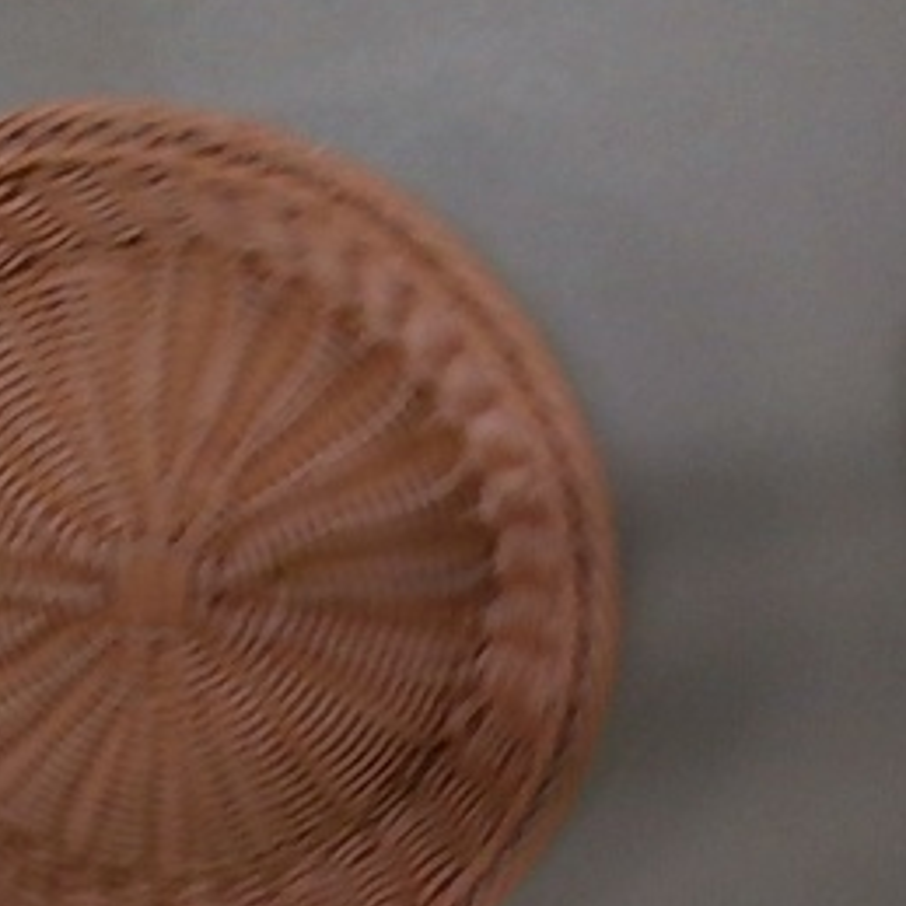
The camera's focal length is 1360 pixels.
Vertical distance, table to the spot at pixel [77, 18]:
0.0 cm
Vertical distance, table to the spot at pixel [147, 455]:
1.6 cm
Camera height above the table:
45.3 cm
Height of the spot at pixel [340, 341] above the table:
1.5 cm
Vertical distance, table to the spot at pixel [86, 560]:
1.6 cm
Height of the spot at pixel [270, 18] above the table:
0.0 cm
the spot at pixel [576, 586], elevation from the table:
6.0 cm
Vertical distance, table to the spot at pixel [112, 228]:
2.3 cm
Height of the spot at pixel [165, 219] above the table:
2.6 cm
